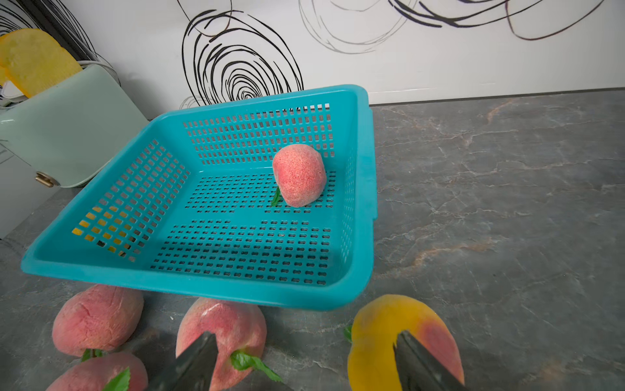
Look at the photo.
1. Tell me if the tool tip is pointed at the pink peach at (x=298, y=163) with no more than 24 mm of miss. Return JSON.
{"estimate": true}
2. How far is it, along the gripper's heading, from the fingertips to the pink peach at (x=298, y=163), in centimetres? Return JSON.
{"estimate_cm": 19.4}
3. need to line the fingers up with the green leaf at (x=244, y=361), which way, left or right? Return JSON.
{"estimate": "left"}
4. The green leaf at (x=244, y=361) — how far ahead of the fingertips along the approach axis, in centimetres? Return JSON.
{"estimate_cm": 4.2}
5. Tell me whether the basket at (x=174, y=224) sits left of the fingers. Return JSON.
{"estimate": true}
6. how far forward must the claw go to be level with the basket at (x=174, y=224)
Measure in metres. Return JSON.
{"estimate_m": 0.229}
